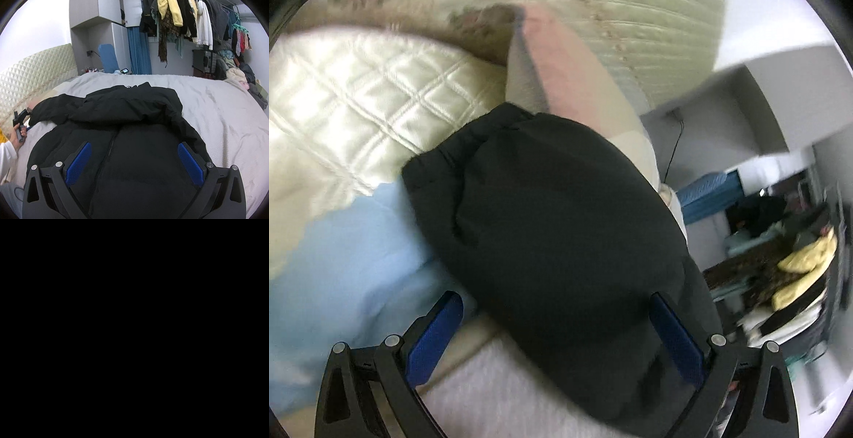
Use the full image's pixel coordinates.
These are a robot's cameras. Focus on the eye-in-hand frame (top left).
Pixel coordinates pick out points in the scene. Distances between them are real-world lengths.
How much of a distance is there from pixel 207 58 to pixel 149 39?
3.991 feet

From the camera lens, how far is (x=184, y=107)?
427 mm

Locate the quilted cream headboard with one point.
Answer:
(33, 70)

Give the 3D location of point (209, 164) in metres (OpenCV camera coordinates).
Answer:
(0.065, 0.044, 0.062)

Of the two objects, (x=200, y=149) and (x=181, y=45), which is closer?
(x=200, y=149)

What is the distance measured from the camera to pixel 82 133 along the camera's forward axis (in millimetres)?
308

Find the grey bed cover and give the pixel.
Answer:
(218, 109)

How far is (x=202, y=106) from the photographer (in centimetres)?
41.5

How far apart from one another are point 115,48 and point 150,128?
1.43 metres

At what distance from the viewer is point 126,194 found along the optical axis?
14.2 cm

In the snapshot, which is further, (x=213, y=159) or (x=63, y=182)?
(x=213, y=159)

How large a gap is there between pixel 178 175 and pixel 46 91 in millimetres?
1032

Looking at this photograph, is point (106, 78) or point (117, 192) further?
point (106, 78)

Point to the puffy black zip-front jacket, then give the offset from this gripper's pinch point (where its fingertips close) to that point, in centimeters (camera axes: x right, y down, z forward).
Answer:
(134,134), offset (0.2, 2.6, 15.6)

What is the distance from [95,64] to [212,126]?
1.71 m

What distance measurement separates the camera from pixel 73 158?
7.6cm

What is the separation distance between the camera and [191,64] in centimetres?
188.3

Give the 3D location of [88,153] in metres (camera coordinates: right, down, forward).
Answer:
(-0.051, 0.046, 0.103)

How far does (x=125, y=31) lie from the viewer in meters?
1.52

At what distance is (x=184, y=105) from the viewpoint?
443mm
